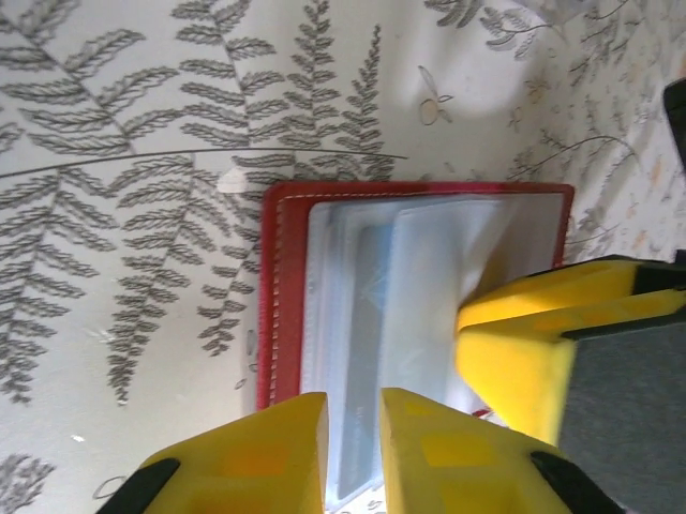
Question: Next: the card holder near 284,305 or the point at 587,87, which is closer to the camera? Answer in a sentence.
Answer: Of the card holder near 284,305 and the point at 587,87, nearest the camera position is the card holder near 284,305.

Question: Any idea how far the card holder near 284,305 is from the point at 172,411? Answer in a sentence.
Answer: The direct distance between the card holder near 284,305 and the point at 172,411 works out to 37 mm.

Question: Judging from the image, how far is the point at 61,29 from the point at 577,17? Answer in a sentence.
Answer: The distance from the point at 61,29 to the point at 577,17 is 186 mm.

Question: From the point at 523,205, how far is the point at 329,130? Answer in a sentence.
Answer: The point at 523,205 and the point at 329,130 sit about 95 mm from each other.

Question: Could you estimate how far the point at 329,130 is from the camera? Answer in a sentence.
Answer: The range from the camera to the point at 329,130 is 109 mm.

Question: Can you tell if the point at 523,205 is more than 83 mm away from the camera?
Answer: Yes.

